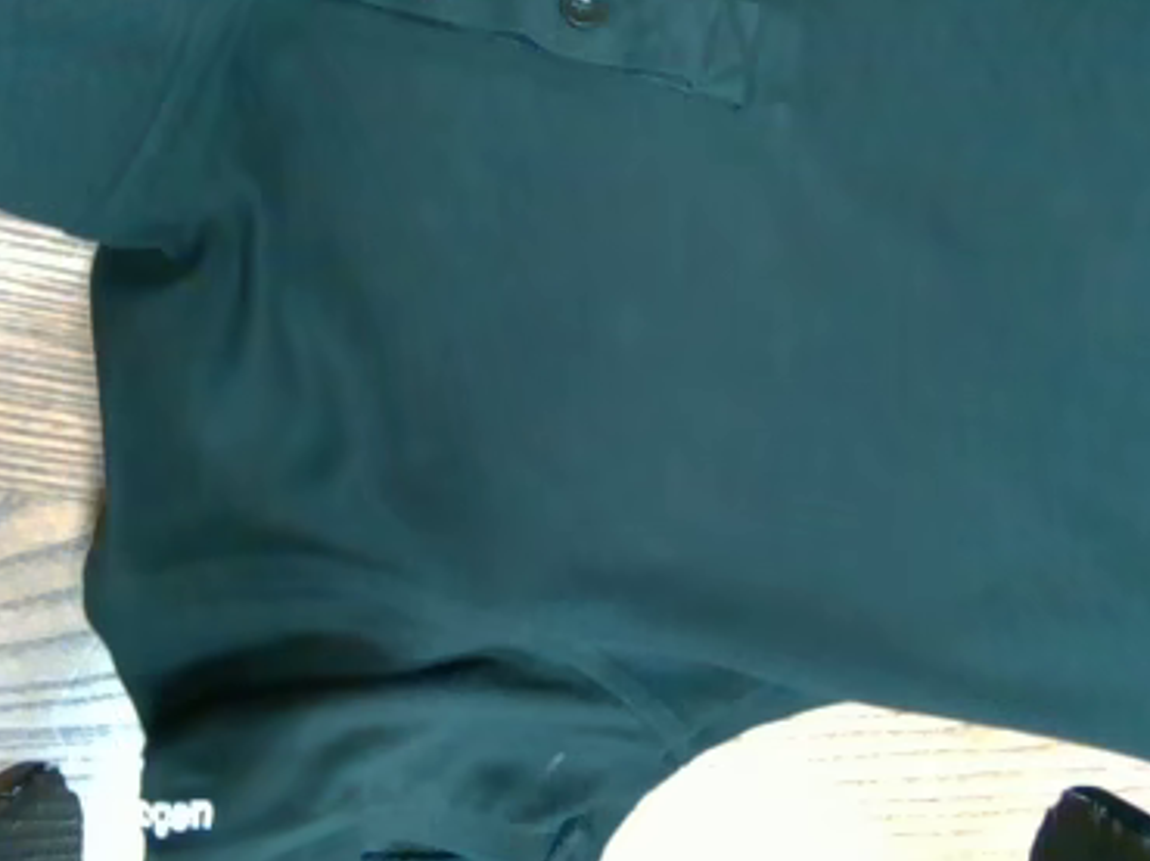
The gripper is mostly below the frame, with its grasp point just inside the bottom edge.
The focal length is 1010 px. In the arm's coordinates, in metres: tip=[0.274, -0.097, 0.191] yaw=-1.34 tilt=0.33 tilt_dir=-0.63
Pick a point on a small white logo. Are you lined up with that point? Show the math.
Small white logo: at (169, 815)
Going straight down, the gripper lands at: (383, 425)
Gap right in the picture ≈ -0.062 m
Gap up in the picture ≈ -0.102 m
Picture right, in the arm's axes = (cos(yaw), sin(yaw)) = (cos(-1.34), sin(-1.34)) = (0.229, -0.973)
Picture up, in the arm's axes = (-sin(yaw), cos(yaw)) = (0.973, 0.229)
Move = gap right × picture right + gap up × picture up = -0.062 × (0.229, -0.973) + (-0.102) × (0.973, 0.229) = (-0.113, 0.037) m
Goal = tip + move = (0.274, -0.097) + (-0.113, 0.037) = (0.161, -0.060) m
Length of the move = √((-0.113)² + 0.037²) = 0.119 m
Lined up (within 0.02 m)? 0.119 ≥ 0.02, so no
